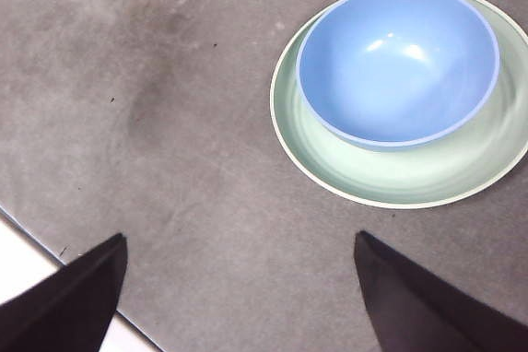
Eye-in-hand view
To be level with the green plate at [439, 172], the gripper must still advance 0.18 metres.
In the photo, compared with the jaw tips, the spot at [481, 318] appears lower.
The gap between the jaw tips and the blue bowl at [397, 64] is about 0.29 metres.
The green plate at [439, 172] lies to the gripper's right.
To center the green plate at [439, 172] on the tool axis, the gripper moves 0.15 metres to the right and 0.06 metres down.
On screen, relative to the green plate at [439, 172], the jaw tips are lower.
